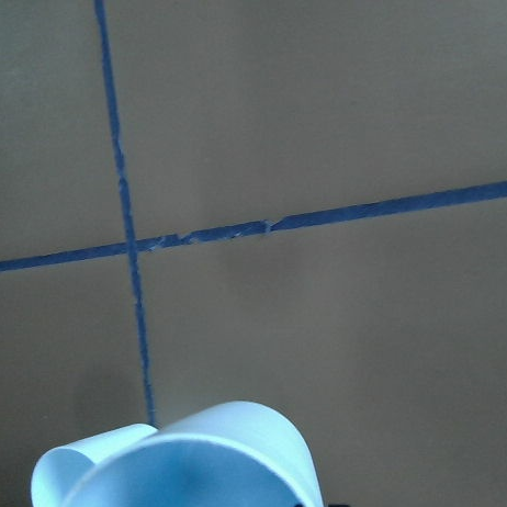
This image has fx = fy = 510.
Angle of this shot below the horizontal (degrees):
65 degrees
